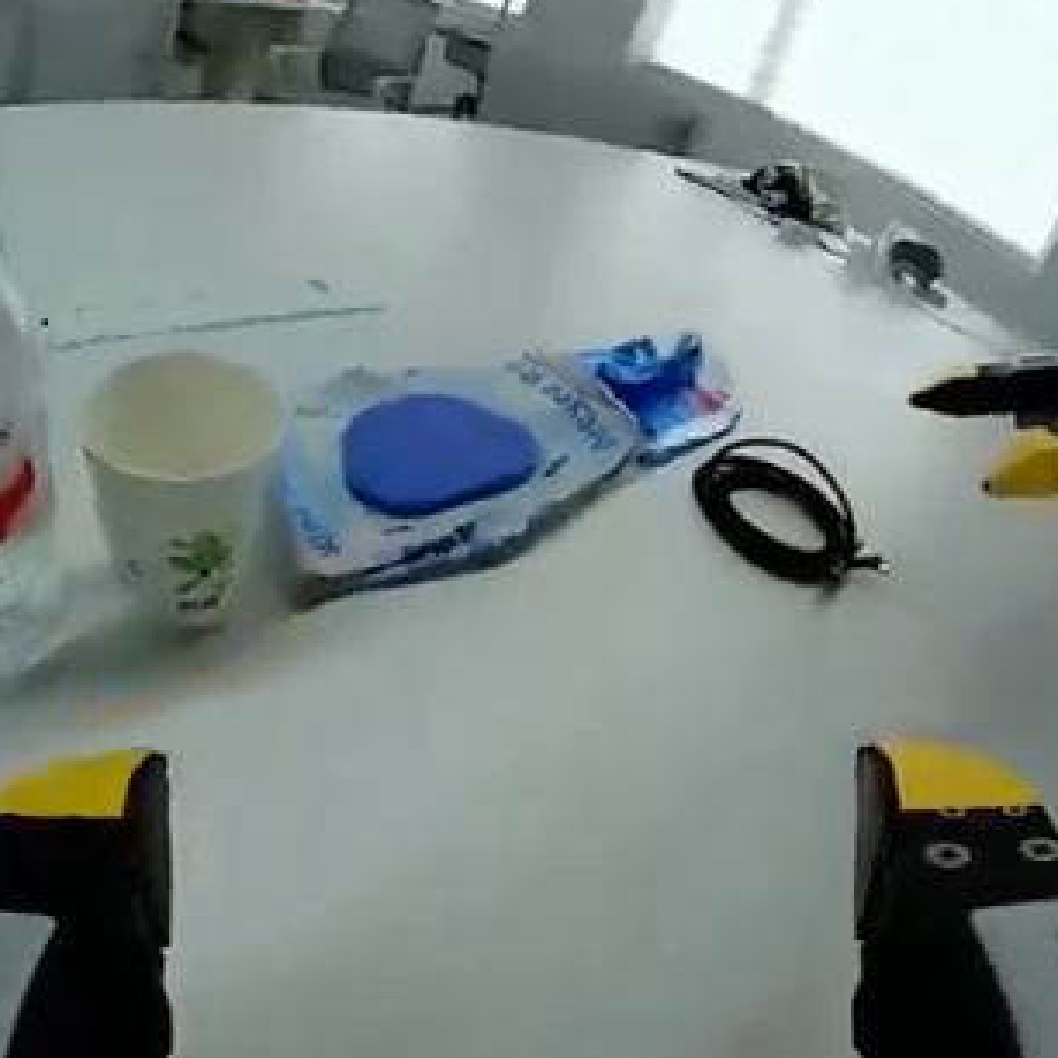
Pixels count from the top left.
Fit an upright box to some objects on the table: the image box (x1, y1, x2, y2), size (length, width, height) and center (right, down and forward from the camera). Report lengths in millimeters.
white paper cup: [83, 349, 284, 626]; [64, 63, 79]; [-122, -5, 234] mm

